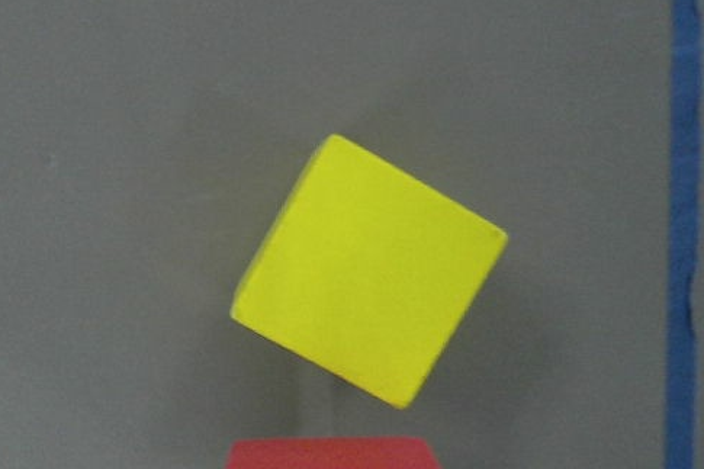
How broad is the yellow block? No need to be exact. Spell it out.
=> Five centimetres.
